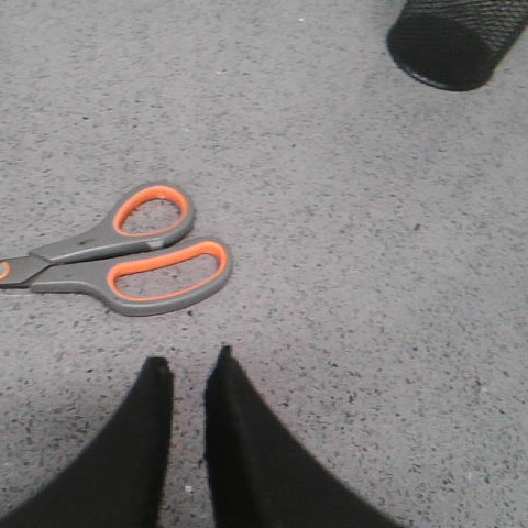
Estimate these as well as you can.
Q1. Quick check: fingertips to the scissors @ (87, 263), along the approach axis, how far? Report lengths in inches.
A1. 6.3 inches

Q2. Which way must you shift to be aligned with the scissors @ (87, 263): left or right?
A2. left

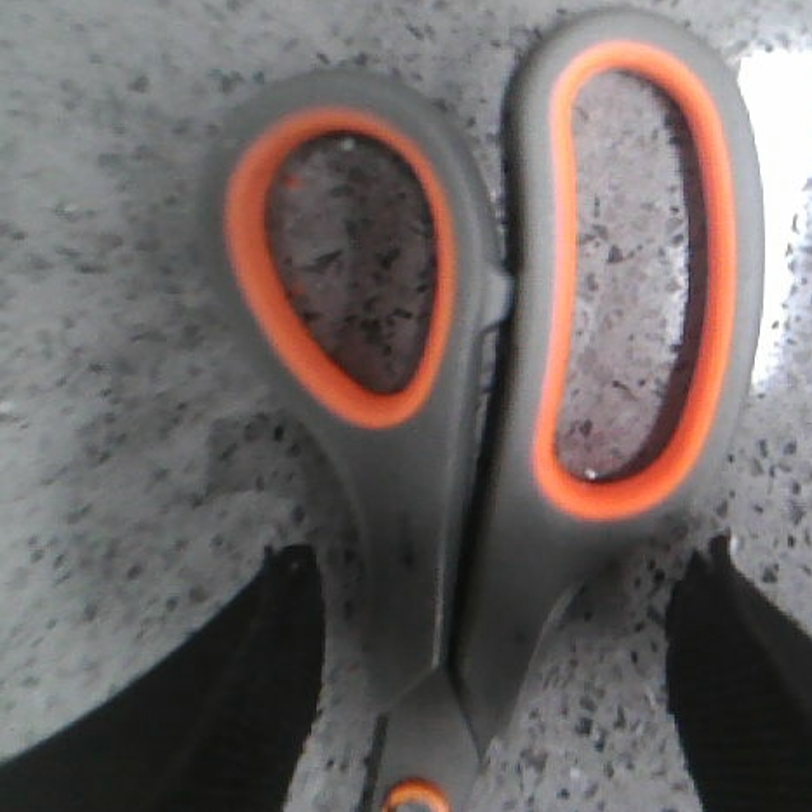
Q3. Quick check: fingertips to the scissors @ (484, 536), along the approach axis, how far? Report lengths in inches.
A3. 0.5 inches

